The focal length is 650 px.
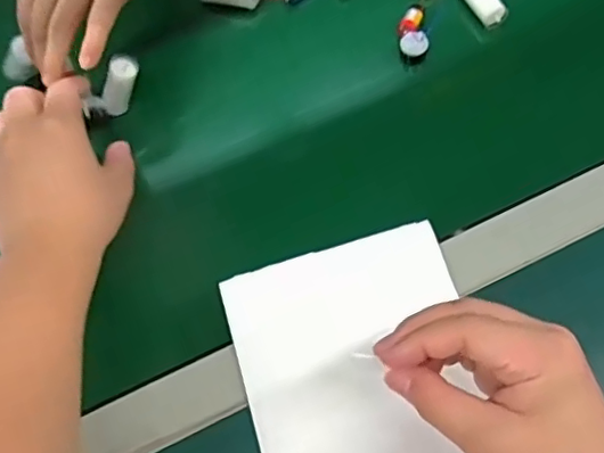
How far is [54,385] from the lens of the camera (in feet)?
1.130

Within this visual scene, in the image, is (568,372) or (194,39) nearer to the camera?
(568,372)

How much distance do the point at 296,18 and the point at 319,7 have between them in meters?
0.023

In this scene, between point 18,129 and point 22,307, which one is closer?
point 22,307

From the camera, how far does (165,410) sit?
17.63 inches

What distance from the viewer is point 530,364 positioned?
0.299 m

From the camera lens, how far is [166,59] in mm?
577

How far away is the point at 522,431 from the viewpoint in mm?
302

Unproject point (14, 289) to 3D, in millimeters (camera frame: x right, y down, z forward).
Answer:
(-158, 35, 364)

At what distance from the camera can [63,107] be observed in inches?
17.16

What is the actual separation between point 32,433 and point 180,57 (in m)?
0.360

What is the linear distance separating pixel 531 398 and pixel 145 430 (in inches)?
10.10

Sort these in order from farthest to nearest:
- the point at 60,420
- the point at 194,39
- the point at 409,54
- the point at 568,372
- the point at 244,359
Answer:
the point at 194,39, the point at 409,54, the point at 244,359, the point at 60,420, the point at 568,372

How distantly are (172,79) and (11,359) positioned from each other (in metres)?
0.316

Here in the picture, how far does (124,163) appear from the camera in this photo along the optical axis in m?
0.472

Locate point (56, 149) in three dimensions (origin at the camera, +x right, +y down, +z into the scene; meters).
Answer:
(-0.154, -0.049, 0.413)

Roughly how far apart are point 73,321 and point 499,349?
23.1 centimetres

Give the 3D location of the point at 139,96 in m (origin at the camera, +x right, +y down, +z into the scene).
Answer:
(-0.143, -0.115, 0.575)

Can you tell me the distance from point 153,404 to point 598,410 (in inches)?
11.14

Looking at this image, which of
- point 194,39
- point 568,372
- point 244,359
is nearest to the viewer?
point 568,372

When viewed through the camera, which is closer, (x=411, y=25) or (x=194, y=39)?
(x=411, y=25)

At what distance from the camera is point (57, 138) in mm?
417

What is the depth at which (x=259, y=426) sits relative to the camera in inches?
16.01
